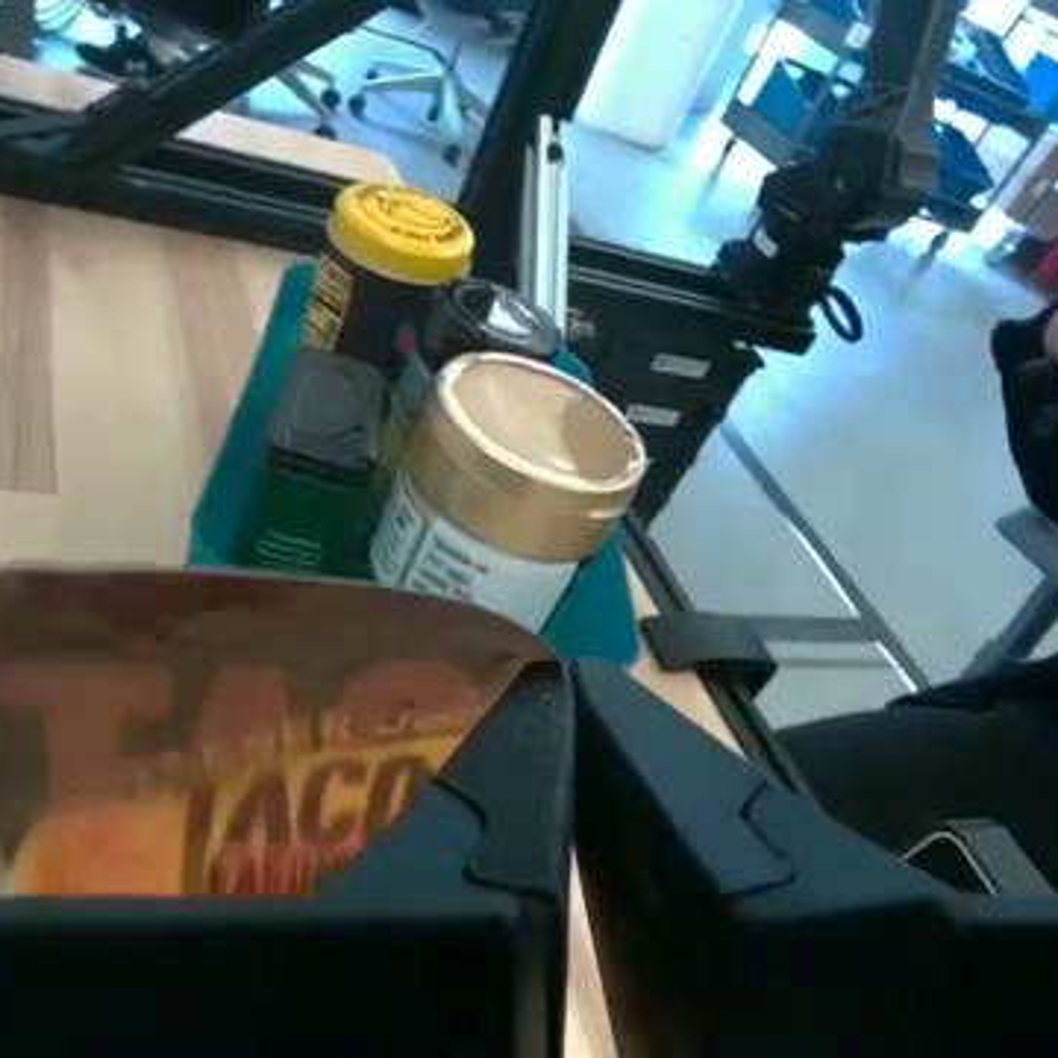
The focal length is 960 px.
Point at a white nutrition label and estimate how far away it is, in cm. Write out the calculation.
Position in the image: (430, 559)
Edges: (379, 523), (550, 608)
Size in pixels = √((550 − 379)² + (608 − 523)²) = 191 px
Real size ≈ 5.2 cm
Depth = focal length × real size / size in pixels = 960 × 5.2 / 191 = 26.1 cm
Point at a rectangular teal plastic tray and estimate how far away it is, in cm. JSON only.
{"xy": [592, 621], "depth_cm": 27.5}
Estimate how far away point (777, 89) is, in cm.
366.2
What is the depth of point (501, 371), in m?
0.26
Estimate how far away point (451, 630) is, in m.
0.10
